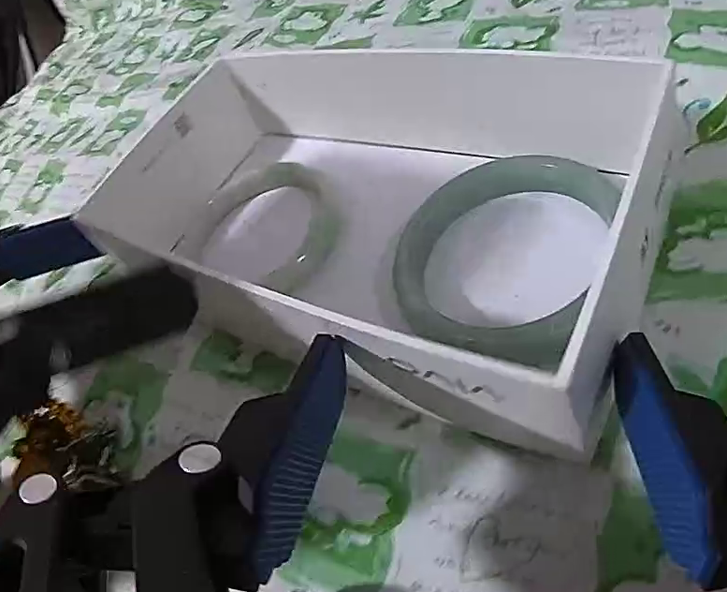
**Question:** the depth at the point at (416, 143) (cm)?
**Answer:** Close to 20.0 centimetres.

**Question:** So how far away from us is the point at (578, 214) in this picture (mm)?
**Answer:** That's 156 millimetres.

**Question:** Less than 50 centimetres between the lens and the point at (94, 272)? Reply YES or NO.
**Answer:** YES

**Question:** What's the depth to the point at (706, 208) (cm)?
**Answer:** It's roughly 14.1 centimetres from the lens.

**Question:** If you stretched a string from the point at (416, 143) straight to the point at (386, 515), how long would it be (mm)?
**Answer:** They're about 127 millimetres apart.

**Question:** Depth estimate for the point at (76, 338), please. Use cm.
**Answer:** That's 11.9 centimetres.

